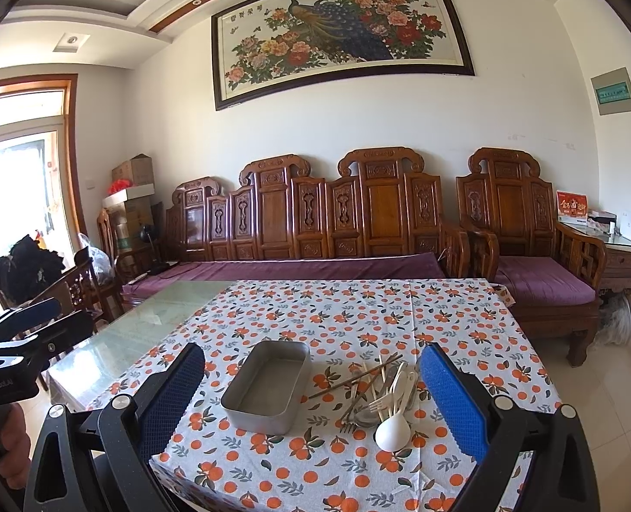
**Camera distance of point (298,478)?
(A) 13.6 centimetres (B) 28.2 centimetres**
B

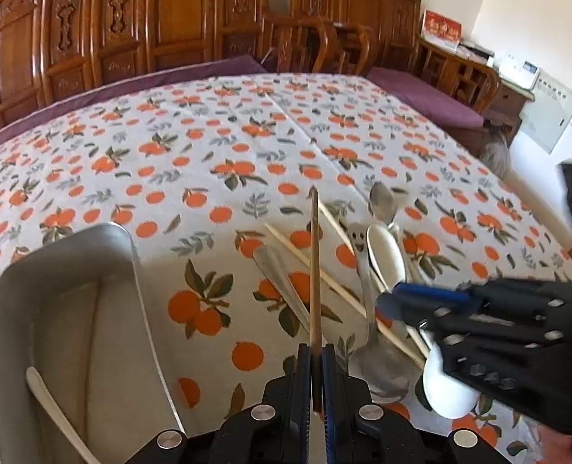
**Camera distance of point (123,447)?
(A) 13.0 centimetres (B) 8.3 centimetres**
A

